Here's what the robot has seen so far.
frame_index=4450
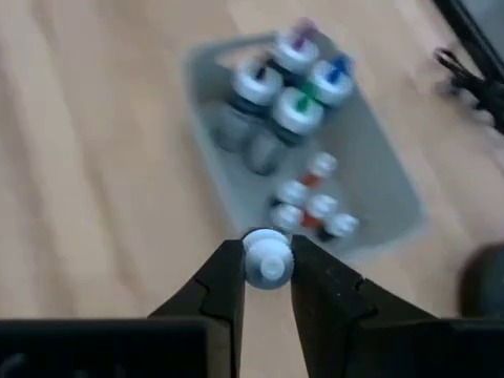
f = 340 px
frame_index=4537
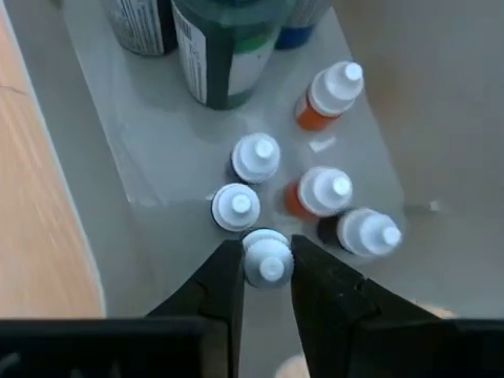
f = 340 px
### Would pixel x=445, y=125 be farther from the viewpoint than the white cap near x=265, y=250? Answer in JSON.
{"value": true}

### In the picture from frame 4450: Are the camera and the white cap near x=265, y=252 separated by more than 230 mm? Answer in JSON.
{"value": false}

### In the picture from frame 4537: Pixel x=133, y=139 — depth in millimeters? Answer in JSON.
{"value_mm": 152}

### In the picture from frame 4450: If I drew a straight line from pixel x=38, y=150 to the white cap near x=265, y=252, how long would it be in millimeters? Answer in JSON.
{"value_mm": 271}

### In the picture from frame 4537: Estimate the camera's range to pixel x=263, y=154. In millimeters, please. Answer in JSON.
{"value_mm": 130}

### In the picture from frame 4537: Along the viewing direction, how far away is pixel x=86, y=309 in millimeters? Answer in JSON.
{"value_mm": 147}

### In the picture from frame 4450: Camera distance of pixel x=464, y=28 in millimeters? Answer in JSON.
{"value_mm": 475}

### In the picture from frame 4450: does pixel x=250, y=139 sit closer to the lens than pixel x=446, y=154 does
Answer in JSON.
{"value": true}

